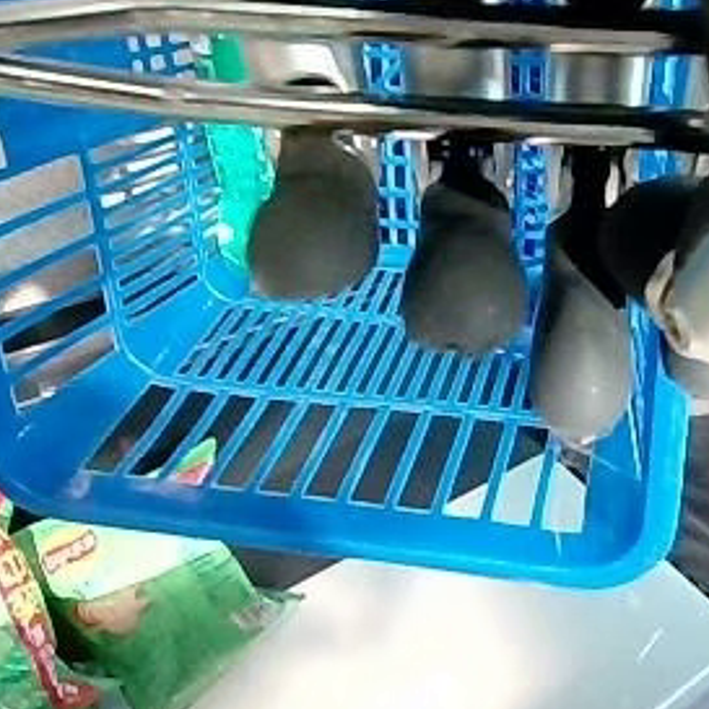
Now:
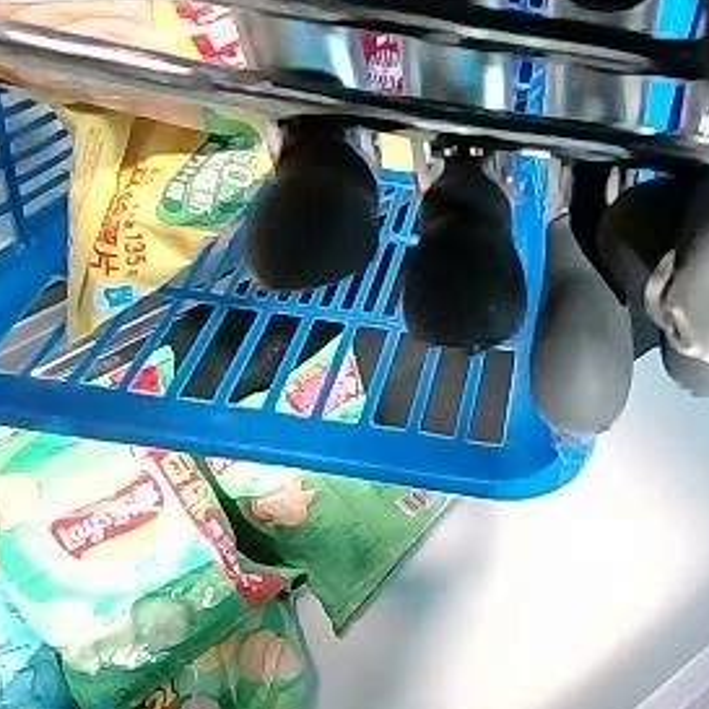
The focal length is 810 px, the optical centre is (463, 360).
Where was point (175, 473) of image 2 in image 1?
[6, 576]
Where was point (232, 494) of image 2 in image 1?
[63, 596]
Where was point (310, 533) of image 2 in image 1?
[136, 642]
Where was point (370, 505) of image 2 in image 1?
[203, 615]
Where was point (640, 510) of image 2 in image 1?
[468, 638]
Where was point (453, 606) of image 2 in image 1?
out of view
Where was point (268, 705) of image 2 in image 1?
out of view
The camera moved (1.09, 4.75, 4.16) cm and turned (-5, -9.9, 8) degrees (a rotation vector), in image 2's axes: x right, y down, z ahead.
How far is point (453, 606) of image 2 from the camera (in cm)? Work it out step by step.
Same point in image 1: out of view, so can't triangulate
Estimated depth ≈ 68.6 cm
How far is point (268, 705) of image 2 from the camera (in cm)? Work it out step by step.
Same point in image 1: out of view, so can't triangulate
Estimated depth ≈ 56.5 cm
